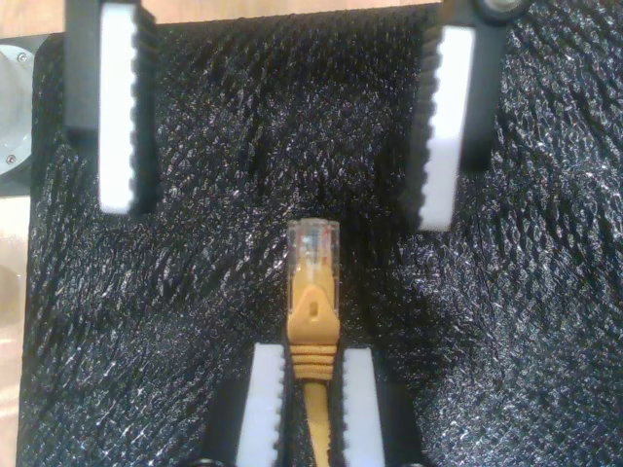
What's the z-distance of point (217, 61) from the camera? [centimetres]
41.4 centimetres
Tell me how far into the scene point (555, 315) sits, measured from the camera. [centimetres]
36.1 centimetres
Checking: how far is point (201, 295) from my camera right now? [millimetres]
392 millimetres
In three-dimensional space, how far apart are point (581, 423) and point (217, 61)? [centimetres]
32.8 centimetres
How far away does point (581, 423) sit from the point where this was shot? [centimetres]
35.0 centimetres
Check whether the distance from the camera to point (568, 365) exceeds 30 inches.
nope
